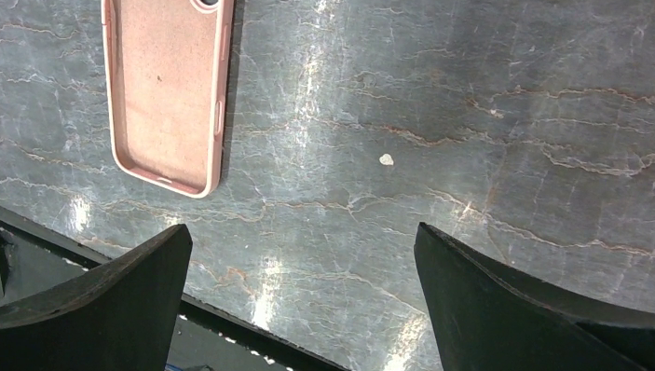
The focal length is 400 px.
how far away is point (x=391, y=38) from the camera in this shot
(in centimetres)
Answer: around 18.8 centimetres
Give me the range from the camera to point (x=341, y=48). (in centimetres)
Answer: around 19.6 centimetres
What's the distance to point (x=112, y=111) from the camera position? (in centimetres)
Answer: around 24.4 centimetres
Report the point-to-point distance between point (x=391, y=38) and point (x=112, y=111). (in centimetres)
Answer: around 17.6 centimetres
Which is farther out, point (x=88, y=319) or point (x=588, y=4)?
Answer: point (x=588, y=4)
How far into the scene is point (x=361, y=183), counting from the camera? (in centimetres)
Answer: around 21.9 centimetres
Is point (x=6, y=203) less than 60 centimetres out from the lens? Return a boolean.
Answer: true
